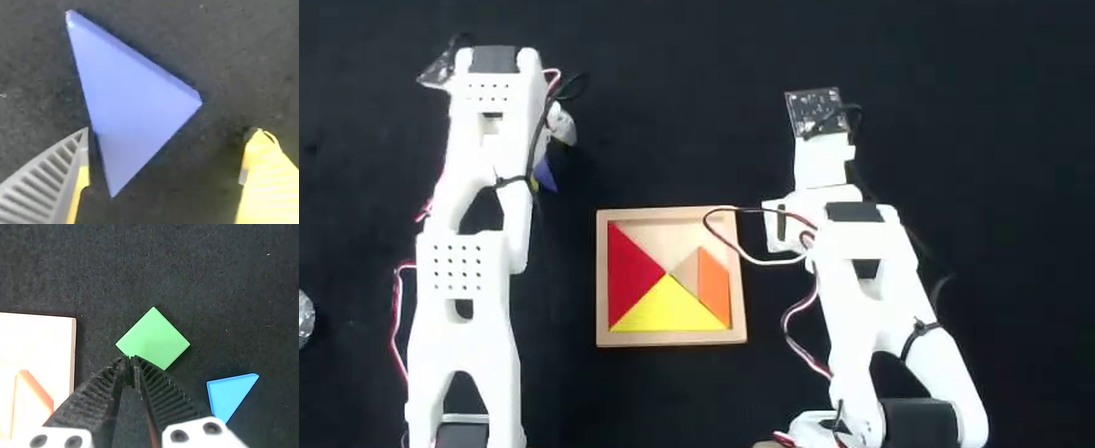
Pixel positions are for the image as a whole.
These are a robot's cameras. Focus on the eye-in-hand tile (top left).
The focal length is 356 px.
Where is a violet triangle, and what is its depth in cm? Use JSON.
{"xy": [129, 96], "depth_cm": 10.7}
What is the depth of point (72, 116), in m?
0.114
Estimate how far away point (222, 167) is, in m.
0.121
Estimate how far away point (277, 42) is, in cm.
10.0
